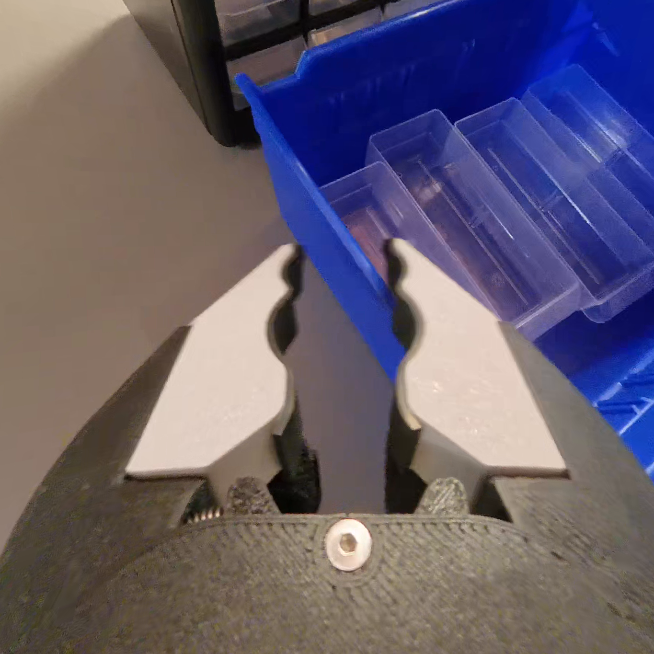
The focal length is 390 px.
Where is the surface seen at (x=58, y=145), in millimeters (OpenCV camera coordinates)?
(-175, -122, 251)

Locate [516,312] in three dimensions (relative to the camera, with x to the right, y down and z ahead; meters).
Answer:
(0.117, -0.011, 0.232)

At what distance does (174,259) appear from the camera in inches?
9.39

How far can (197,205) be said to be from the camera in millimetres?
248

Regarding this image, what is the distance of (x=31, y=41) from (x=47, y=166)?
112 millimetres

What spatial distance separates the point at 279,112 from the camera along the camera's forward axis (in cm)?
17.2

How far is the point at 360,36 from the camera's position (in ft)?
0.531

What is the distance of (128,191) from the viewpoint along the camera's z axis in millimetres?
247

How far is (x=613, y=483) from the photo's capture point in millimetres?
62

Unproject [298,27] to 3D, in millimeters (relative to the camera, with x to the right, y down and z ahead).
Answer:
(-16, -179, 210)

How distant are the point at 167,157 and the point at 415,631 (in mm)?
282

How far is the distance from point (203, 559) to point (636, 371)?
22.6 centimetres

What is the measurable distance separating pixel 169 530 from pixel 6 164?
0.290 m

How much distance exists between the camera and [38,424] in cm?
21.1

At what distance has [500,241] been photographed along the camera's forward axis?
0.237 meters

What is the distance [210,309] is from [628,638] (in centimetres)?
9.2

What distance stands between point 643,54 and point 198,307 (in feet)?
0.971

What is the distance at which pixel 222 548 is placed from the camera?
0.055m
